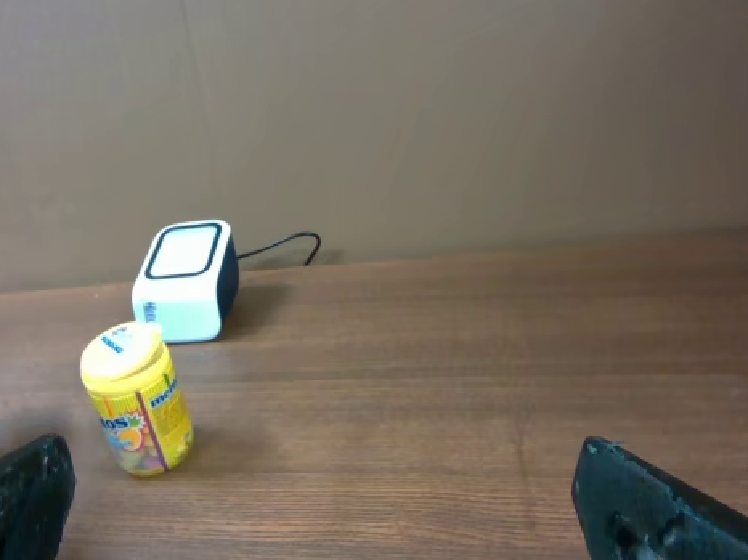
Camera-to-can at (127, 369) range? [cm] I'd estimate 32.6 centimeters.
Which way is the can at (127, 369), left or right of the gripper jaws? Left, no doubt.
